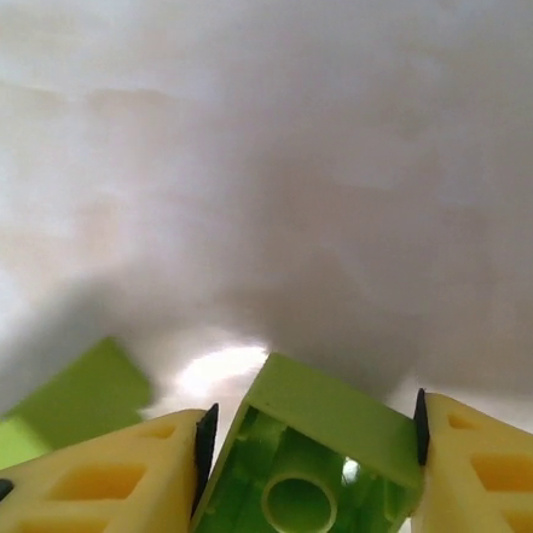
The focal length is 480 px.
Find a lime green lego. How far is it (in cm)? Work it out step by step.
Location: (319, 459)
Opposite edges: (226, 438), (408, 514)
Span in pixels = sqrt((408 - 226)**2 + (514 - 438)**2) = 197 px
Real span ~ 3.3 cm
Distance = focal length * real span / span in pixels = 480 * 3.3 / 197 = 8.0 cm
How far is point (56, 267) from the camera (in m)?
0.12
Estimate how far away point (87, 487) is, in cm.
6.9
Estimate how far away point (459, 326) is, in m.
0.10
